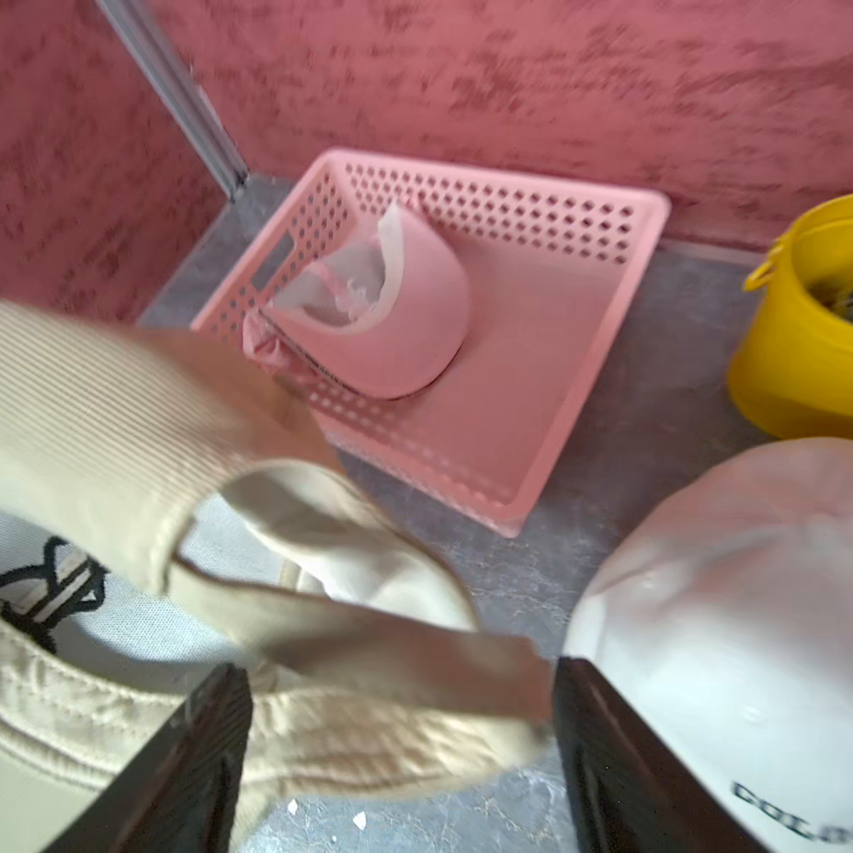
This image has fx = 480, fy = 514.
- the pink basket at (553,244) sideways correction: right 13.7 centimetres
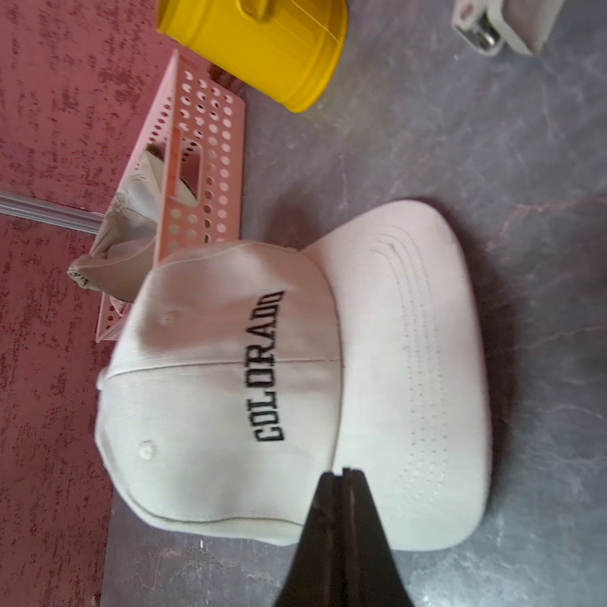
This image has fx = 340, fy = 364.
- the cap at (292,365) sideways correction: left 2.5 centimetres
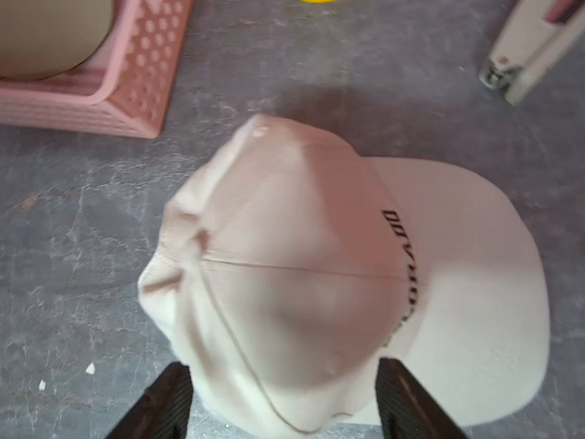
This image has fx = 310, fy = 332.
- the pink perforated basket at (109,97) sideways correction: left 12.4 centimetres
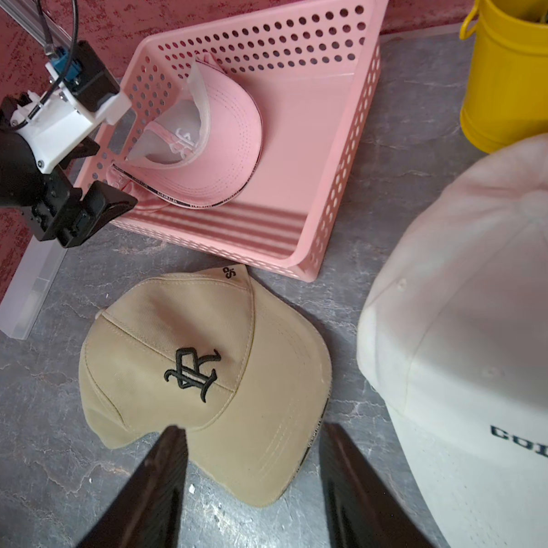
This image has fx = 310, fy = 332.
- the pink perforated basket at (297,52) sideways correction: right 5.5 centimetres
